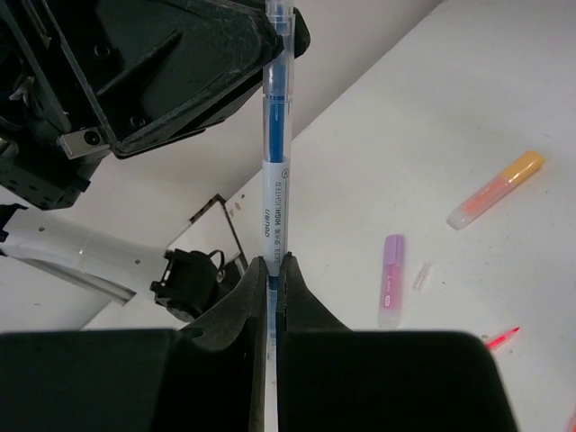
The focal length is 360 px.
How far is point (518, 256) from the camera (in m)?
0.361
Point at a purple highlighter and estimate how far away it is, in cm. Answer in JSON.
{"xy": [391, 296], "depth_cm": 41.4}
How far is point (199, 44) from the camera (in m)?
0.114
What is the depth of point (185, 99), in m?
0.128
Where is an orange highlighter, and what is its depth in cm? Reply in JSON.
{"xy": [531, 161], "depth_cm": 39.1}
